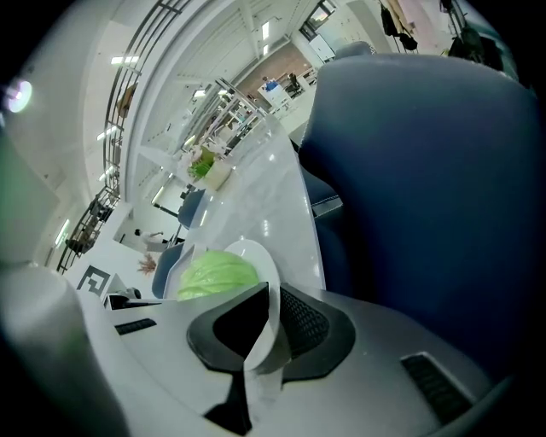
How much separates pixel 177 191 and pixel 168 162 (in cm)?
297.2

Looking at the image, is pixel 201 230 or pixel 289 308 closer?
pixel 289 308

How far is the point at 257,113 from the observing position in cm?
192.6

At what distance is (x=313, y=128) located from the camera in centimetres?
18.7

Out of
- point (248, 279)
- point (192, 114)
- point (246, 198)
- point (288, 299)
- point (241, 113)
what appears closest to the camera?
point (288, 299)

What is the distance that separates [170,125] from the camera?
161.8 centimetres

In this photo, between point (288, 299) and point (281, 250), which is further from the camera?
point (281, 250)

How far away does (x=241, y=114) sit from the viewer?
2023 millimetres

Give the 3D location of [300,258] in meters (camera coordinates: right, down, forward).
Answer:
(0.024, 0.034, 0.114)

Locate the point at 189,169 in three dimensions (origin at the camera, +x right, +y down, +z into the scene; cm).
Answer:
(-31.3, -19.3, 40.9)

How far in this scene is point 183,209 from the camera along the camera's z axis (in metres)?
0.796

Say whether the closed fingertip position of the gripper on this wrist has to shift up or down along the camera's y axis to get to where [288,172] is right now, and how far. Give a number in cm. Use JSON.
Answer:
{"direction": "up", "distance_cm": 12.7}

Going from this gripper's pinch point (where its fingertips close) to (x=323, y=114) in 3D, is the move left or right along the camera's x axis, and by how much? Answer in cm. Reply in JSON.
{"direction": "right", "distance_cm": 7.8}

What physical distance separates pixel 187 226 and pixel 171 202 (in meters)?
5.406

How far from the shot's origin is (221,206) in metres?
0.349

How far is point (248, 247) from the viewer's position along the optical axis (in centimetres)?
14.5

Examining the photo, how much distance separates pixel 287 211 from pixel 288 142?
177 millimetres

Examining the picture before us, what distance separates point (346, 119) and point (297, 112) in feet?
13.657

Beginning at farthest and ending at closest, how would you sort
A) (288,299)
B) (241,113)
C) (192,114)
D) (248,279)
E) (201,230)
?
(241,113) → (192,114) → (201,230) → (248,279) → (288,299)

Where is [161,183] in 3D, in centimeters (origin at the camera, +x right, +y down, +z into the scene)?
(-448.7, -150.2, 406.9)

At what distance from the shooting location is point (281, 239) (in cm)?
14.1

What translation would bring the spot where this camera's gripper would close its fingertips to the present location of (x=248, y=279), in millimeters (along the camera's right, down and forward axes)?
(-19, 5, 15)

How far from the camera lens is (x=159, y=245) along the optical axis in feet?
3.792

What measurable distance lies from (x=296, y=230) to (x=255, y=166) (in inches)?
9.26

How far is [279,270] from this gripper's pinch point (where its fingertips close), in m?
0.022

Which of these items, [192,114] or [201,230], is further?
[192,114]

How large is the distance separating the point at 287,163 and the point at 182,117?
9.516 feet
